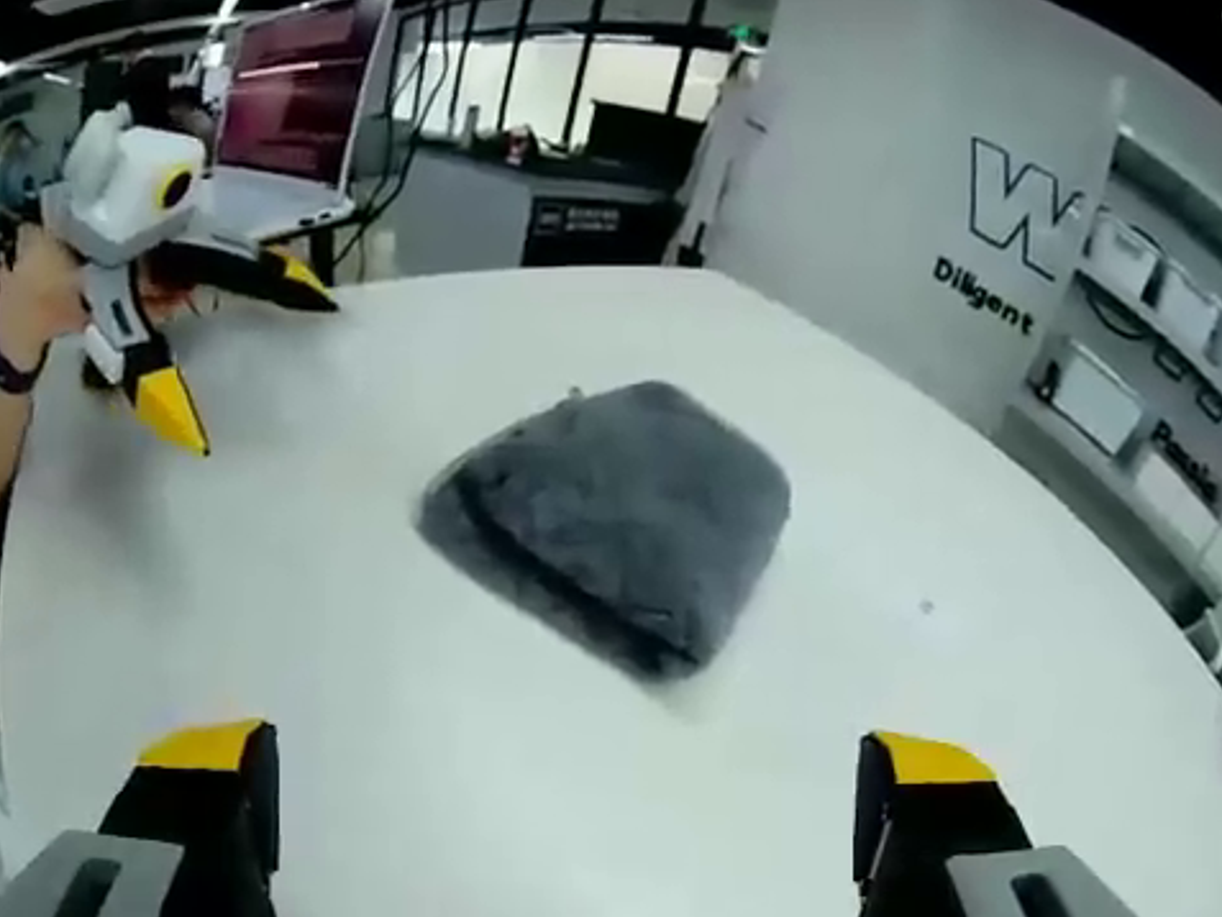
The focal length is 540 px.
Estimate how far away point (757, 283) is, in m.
2.453
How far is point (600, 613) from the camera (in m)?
0.302
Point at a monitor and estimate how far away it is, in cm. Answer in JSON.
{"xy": [301, 67], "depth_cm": 40.6}
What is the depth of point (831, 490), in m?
0.474
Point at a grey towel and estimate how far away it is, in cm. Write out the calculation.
Pixel: (623, 516)
Edges: (498, 436), (750, 589)
Size in the image = √((750 - 498)² + (589 - 436)²) = 295 px
Physical size ≈ 16.8 cm
Depth = focal length × physical size / size in the image = 540 × 16.8 / 295 = 30.8 cm
